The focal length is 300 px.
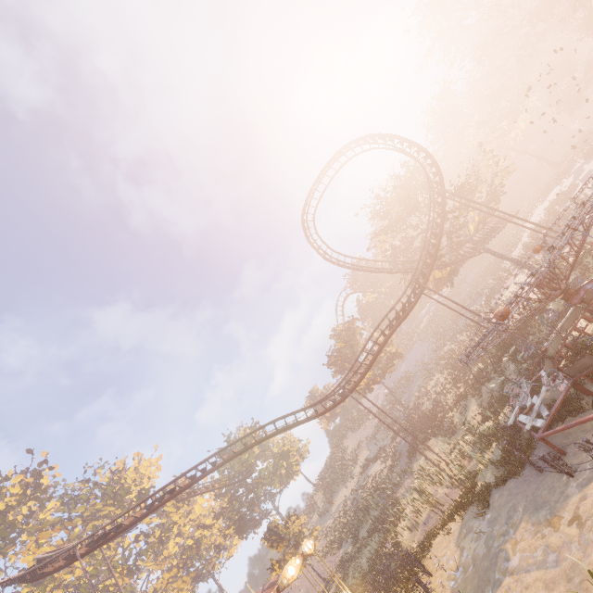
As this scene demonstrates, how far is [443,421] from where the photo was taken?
1152 inches

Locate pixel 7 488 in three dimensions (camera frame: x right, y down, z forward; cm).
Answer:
(-4128, 2750, 4241)

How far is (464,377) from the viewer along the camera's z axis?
1300 inches

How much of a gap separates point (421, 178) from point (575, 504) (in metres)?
36.7

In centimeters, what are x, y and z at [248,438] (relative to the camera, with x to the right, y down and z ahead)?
(-799, 2380, 4962)

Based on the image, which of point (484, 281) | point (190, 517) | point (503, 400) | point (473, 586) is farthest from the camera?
point (484, 281)

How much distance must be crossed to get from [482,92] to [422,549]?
7330cm

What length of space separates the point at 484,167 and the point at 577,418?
3000 centimetres

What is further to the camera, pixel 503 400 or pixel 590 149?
pixel 590 149

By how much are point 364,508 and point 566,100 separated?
73240mm

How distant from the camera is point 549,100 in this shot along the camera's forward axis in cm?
5469

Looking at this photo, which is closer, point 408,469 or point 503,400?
point 503,400

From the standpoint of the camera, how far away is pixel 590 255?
20.4 meters

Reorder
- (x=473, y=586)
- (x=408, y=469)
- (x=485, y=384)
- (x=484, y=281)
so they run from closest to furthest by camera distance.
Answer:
(x=473, y=586), (x=485, y=384), (x=408, y=469), (x=484, y=281)

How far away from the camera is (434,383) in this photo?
1633 inches

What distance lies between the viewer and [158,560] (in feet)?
162

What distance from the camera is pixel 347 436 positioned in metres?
64.7

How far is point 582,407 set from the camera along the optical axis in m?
11.8

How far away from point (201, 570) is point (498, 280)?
6103 cm

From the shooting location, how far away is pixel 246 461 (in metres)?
48.9

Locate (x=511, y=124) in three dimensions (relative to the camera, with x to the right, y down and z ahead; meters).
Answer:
(37.80, -30.16, 52.03)

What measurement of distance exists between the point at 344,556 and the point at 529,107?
95349mm

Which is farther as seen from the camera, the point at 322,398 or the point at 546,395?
the point at 322,398
